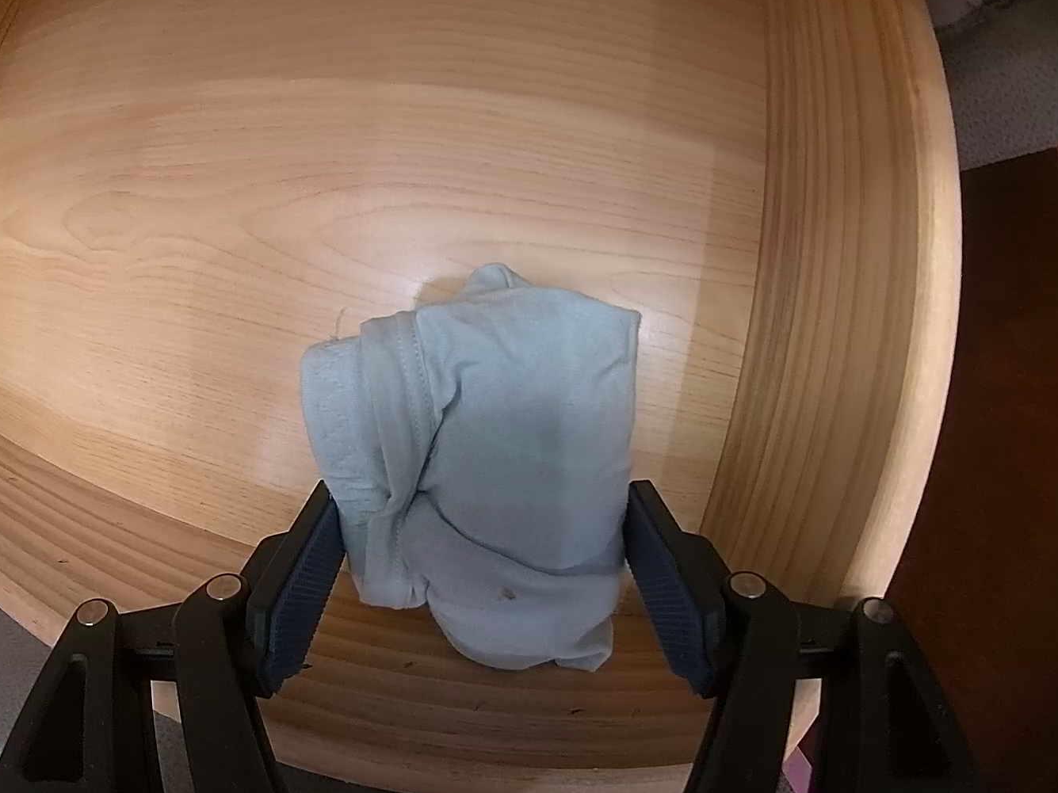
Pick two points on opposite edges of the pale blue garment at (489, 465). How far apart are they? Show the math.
Physical size ≈ 6.1 cm
Edge pixels: (315, 455), (630, 474)
Size in pixels = √((630 - 315)² + (474 - 455)²) = 316 px
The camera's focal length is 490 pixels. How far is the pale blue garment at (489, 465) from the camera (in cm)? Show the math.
Depth = focal length · physical size / size in pixels = 490 · 6.1 / 316 = 9.5 cm
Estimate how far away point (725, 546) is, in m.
0.120
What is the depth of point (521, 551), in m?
0.089
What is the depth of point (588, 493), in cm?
8.9
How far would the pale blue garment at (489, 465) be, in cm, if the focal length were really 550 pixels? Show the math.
Depth = focal length · physical size / size in pixels = 550 · 6.1 / 316 = 10.6 cm
